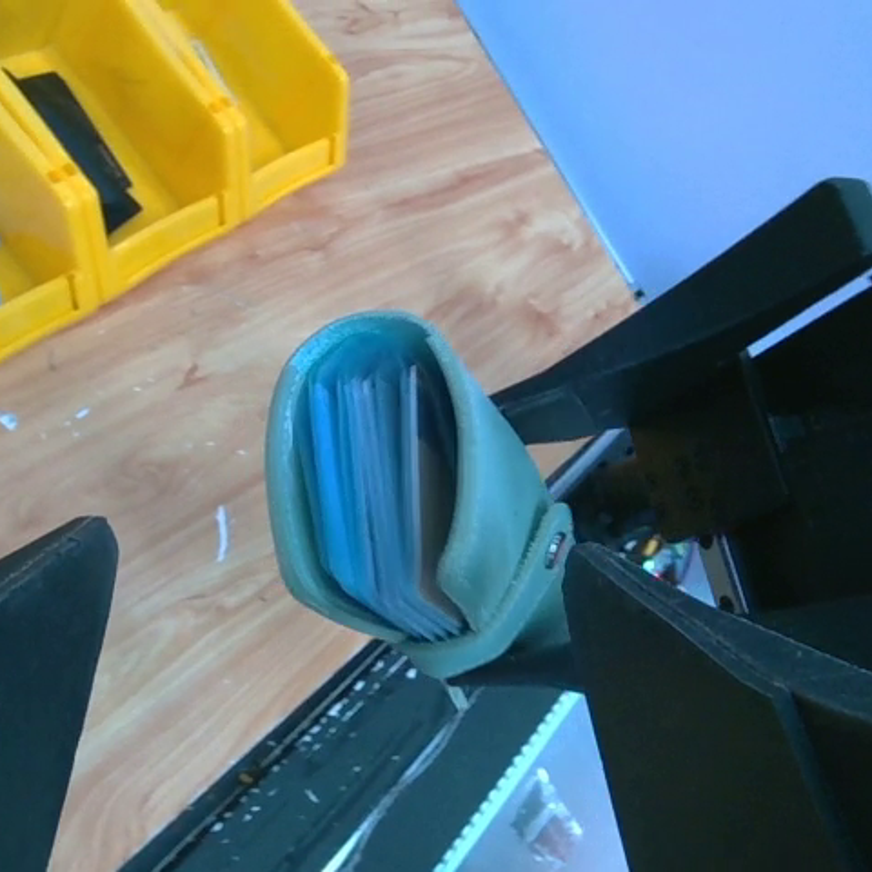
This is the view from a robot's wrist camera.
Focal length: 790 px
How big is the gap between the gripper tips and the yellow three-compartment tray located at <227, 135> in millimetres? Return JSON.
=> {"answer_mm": 380}
